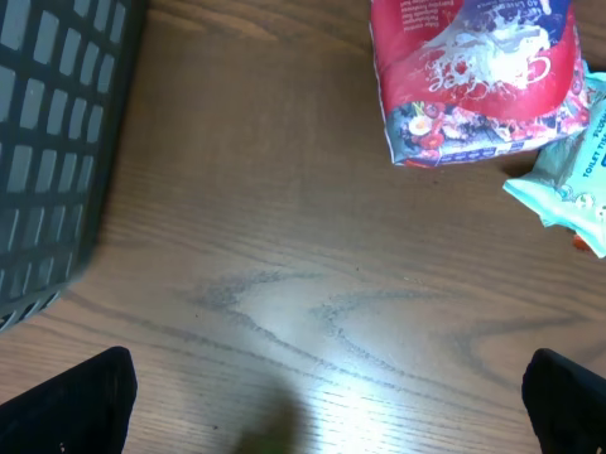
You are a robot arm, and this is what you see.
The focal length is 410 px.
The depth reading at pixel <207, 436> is 360 mm.
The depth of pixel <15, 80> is 215 mm.
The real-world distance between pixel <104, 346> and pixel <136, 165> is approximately 160 mm.
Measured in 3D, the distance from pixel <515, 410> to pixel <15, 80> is 409 mm.
